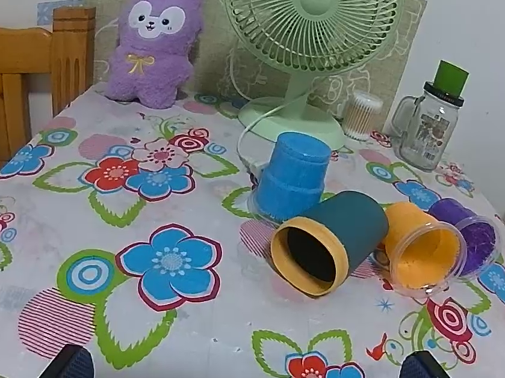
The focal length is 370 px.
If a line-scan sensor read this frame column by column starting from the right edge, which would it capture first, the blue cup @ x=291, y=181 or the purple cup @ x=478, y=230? the purple cup
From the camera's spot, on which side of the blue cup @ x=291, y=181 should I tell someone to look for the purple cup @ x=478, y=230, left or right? right
